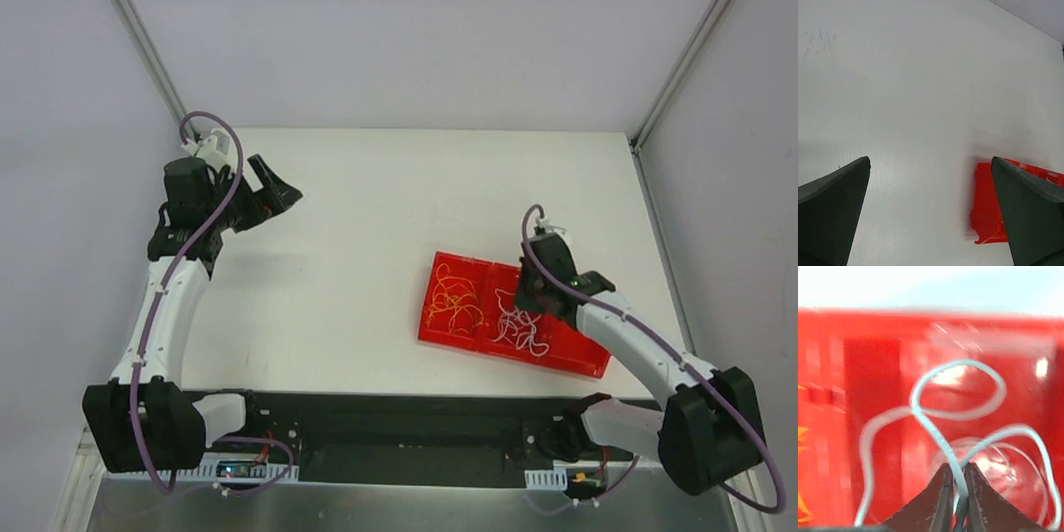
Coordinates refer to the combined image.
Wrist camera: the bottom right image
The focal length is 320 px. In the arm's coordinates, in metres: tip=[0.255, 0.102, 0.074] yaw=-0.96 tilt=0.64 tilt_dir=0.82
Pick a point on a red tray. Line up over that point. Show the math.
Red tray: at (869, 328)
Going straight down, the gripper lands at: (972, 438)
Gap right in the image ≈ -0.032 m
Gap up in the image ≈ 0.062 m
Image right, in the arm's axes = (cos(yaw), sin(yaw)) = (cos(-0.96), sin(-0.96)) = (0.574, -0.819)
Image up, in the arm's axes = (-sin(yaw), cos(yaw)) = (0.819, 0.574)
Move = gap right * image right + gap up * image up = -0.032 * (0.574, -0.819) + 0.062 * (0.819, 0.574) = (0.032, 0.062) m
Target = tip + move = (0.255, 0.102) + (0.032, 0.062) = (0.287, 0.164) m
Distance to move = sqrt(0.032^2 + 0.062^2) = 0.070 m
Lined up already (within 0.02 m)? 0.070 >= 0.02, so no
